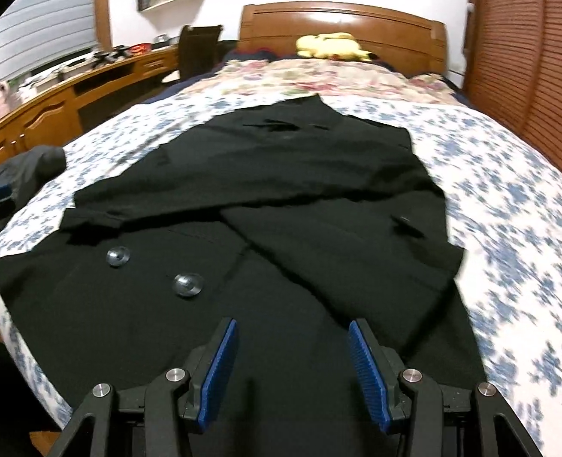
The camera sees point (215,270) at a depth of 0.219 m.
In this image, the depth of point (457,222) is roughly 0.285 m.
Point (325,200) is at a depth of 0.283 m.
